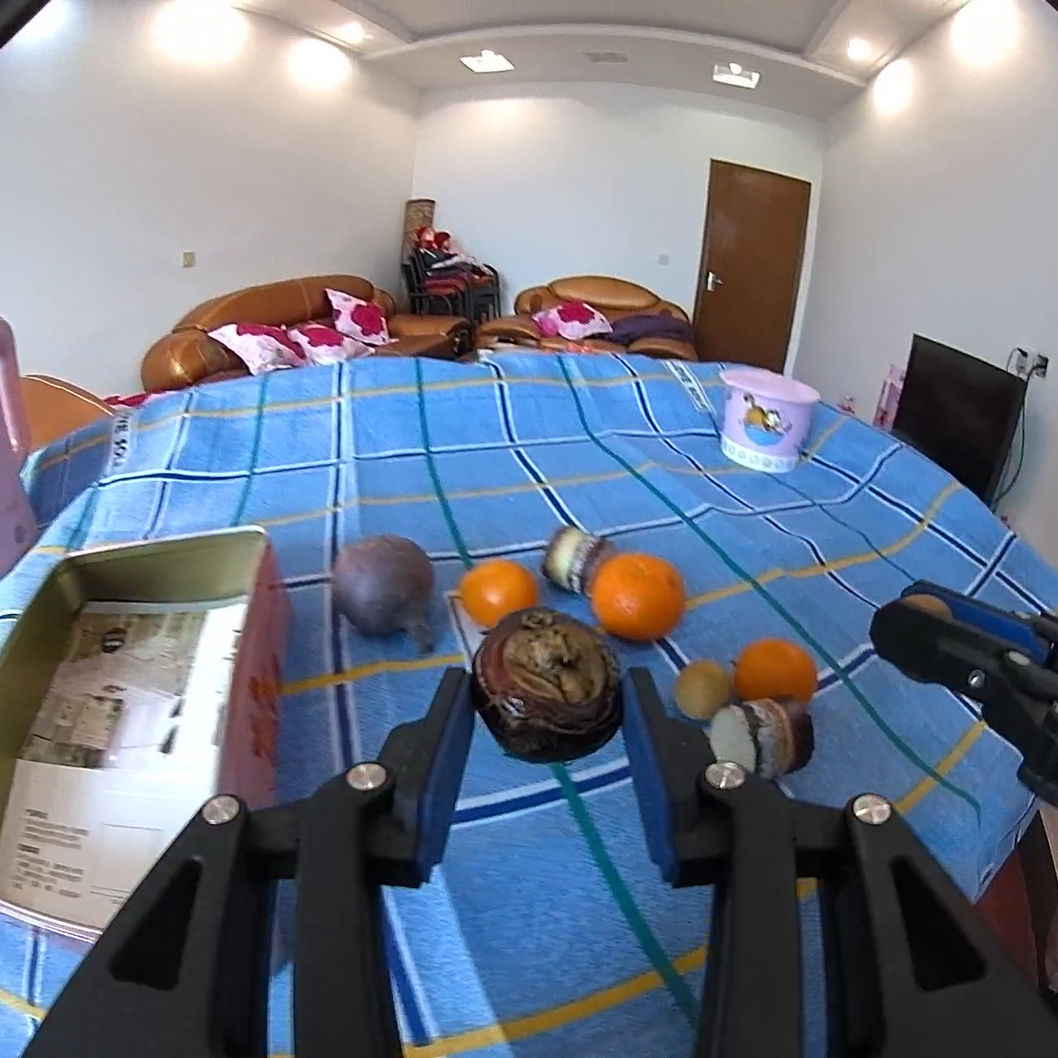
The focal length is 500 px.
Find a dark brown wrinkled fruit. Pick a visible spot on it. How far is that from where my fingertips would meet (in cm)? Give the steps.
Where the fingertips would meet: pixel (545, 686), depth ~ 13.1 cm
Dark brown wrinkled fruit: pixel (544, 673), depth ~ 11.1 cm
Ahead = object depth - fingertip depth = 11.1 - 13.1 = -2.0 cm
Right of the fingertips ~ 0.0 cm
Down from the fingertips ~ -0.8 cm
Distance = sqrt(ahead**2 + right**2 + down**2) = sqrt((-2.0)**2 + 0.0**2 + (-0.8)**2) = 2.2 cm
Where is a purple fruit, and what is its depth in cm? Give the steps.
Location: (381, 574)
Edge pixels: (381, 633), (384, 534)
Size in pixels = sqrt((384 - 381)**2 + (633 - 534)**2) = 99 px
Actual size ~ 4.5 cm
Distance = focal length * actual size / size in pixels = 500 * 4.5 / 99 = 22.7 cm
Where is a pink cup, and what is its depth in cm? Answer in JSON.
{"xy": [766, 408], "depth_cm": 42.0}
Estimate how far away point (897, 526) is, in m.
0.362
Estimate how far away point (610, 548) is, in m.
0.258
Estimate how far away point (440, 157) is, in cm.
333.7
